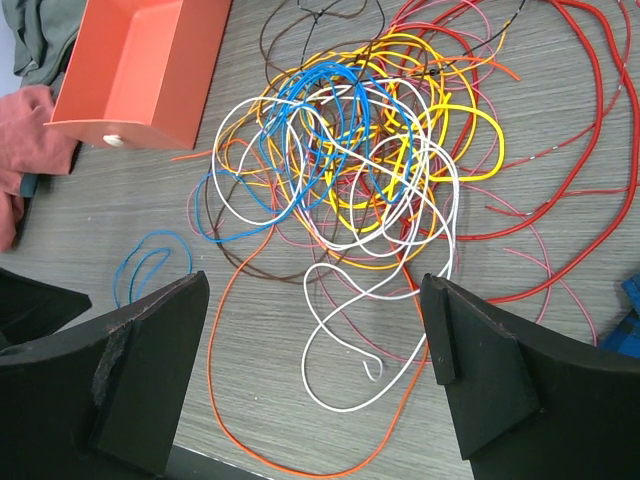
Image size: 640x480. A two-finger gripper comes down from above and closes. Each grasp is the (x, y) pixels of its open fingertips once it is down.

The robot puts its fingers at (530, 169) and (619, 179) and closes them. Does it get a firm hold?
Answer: Yes

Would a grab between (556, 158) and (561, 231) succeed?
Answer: No

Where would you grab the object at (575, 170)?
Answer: [[532, 189], [567, 220]]

